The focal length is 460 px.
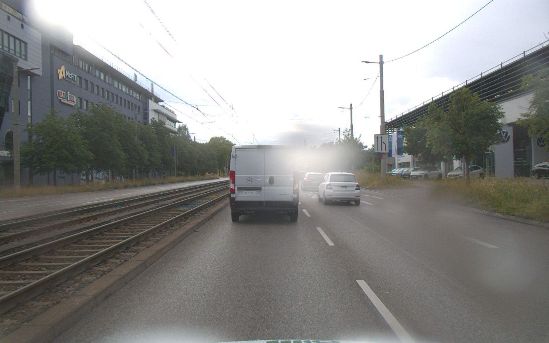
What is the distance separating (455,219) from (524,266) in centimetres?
762

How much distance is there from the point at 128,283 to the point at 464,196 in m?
16.8

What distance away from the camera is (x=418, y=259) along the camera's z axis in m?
7.98

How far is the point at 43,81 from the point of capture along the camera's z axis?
67244 millimetres

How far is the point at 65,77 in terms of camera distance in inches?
2912

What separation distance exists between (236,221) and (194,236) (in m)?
2.38

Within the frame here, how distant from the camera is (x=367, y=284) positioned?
6290 mm

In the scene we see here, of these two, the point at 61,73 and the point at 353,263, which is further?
the point at 61,73

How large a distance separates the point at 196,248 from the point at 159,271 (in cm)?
211

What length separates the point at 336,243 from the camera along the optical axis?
9.80 metres

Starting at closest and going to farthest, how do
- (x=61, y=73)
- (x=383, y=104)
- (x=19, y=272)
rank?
1. (x=19, y=272)
2. (x=383, y=104)
3. (x=61, y=73)

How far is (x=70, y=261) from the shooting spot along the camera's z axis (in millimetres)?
8183

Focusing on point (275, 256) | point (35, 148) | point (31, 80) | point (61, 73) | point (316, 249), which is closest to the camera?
point (275, 256)

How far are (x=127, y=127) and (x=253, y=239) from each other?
5970 centimetres

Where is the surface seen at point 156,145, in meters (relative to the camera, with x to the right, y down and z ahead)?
(-21.14, -3.84, 79.86)

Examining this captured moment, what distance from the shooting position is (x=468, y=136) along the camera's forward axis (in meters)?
22.3

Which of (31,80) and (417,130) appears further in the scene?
(31,80)

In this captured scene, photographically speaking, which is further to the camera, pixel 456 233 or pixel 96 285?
pixel 456 233

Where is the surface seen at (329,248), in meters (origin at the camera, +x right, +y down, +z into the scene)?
(1.02, 1.52, 9.23)

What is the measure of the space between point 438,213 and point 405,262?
32.0 feet

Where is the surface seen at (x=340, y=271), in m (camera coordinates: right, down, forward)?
(0.95, 1.50, 7.11)

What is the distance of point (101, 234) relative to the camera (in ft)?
37.7

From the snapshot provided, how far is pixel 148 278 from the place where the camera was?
6543 millimetres
